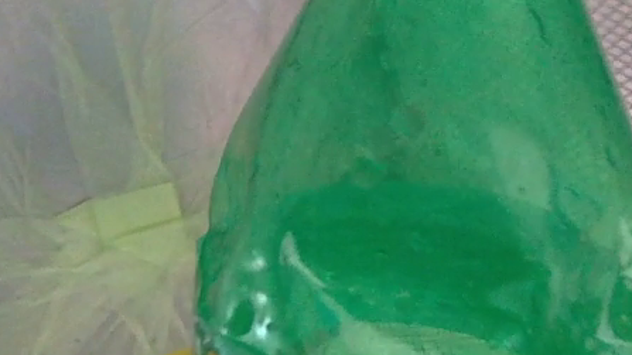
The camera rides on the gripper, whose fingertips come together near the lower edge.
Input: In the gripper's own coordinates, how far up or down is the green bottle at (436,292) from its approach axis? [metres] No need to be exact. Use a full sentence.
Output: In the end effector frame, the vertical misalignment between the approach axis and the green bottle at (436,292) is 0.03 meters up.
